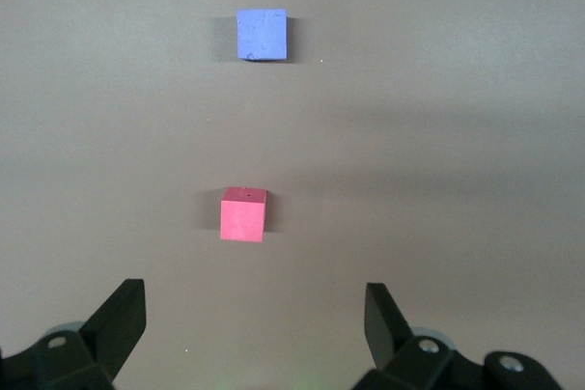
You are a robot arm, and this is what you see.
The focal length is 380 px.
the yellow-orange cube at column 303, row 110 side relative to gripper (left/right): yellow-orange cube not found
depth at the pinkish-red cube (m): 0.521
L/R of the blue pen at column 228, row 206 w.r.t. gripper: not visible
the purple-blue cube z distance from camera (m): 0.464
